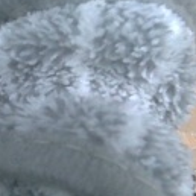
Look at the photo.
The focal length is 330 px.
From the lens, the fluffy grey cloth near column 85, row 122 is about 0.064 m away.
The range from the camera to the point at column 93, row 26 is 0.068 m.
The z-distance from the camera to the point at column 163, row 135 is 0.068 m.
